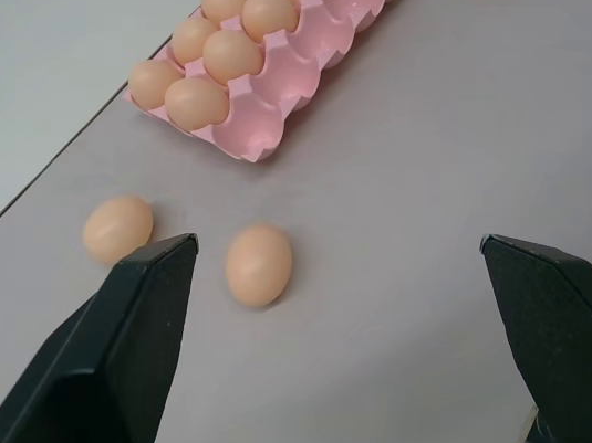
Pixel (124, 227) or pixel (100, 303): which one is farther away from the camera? pixel (124, 227)
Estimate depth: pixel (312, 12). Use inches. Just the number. 13
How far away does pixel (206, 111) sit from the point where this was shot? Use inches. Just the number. 12
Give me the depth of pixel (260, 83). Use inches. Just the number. 12
